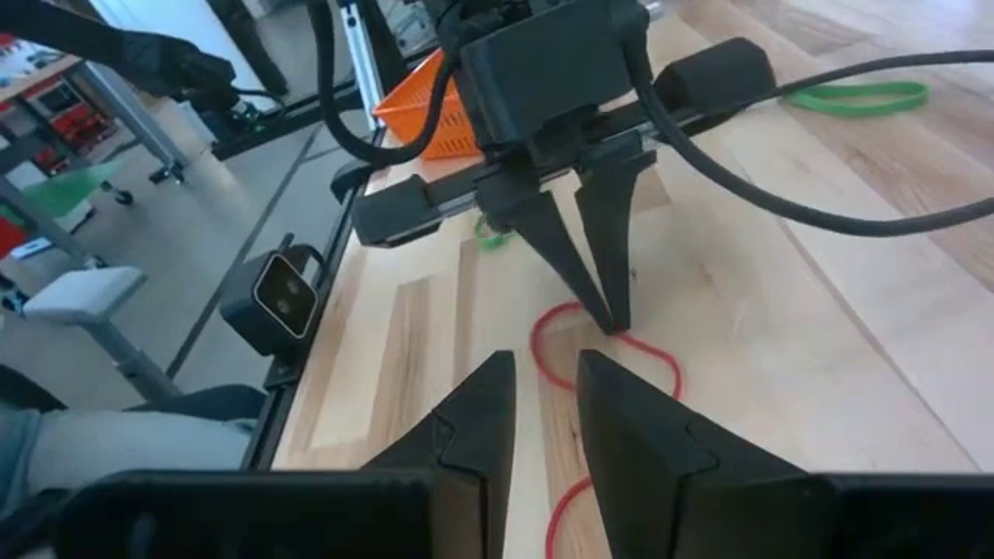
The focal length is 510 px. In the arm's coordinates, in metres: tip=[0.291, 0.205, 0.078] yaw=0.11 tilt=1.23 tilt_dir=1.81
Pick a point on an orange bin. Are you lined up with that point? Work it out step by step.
Orange bin: at (401, 109)
Going straight down, the gripper lands at: (625, 544)
Error right in the picture ≈ -0.109 m
Error up in the picture ≈ 0.325 m
Picture right, in the arm's axes = (cos(yaw), sin(yaw)) = (cos(0.11), sin(0.11)) = (0.994, 0.110)
Picture up, in the arm's axes = (-sin(yaw), cos(yaw)) = (-0.110, 0.994)
Move = error right · picture right + error up · picture up = -0.109 · (0.994, 0.110) + 0.325 · (-0.110, 0.994) = (-0.144, 0.311) m
Goal = tip + move = (0.291, 0.205) + (-0.144, 0.311) = (0.147, 0.516) m
Distance to move = √((-0.144)² + 0.311²) = 0.343 m
Lined up (within 0.02 m)? 0.343 ≥ 0.02, so no
